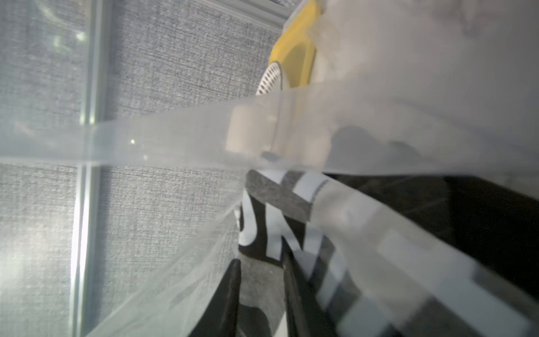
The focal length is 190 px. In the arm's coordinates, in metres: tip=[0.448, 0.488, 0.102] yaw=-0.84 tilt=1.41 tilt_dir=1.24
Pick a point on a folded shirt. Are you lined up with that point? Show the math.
Folded shirt: at (271, 233)
Going straight down, the gripper lands at: (275, 272)
Error right in the picture: about 0.012 m (measured in the arm's xy plane; from this camera angle, the point appears left of the landing spot)
Error up in the picture: about 0.015 m
Picture right, in the arm's axes = (cos(yaw), sin(yaw)) = (cos(-0.84), sin(-0.84)) = (0.667, -0.745)
Picture up, in the arm's axes = (-sin(yaw), cos(yaw)) = (0.745, 0.667)
Move = error right * picture right + error up * picture up = 0.012 * (0.667, -0.745) + 0.015 * (0.745, 0.667) = (0.019, 0.001) m
New position = tip + move = (0.448, 0.488) + (0.019, 0.001) = (0.467, 0.489) m
Length of the move = sqrt(0.019^2 + 0.001^2) = 0.019 m
Lined up (within 0.02 m)? 0.019 < 0.02, so yes
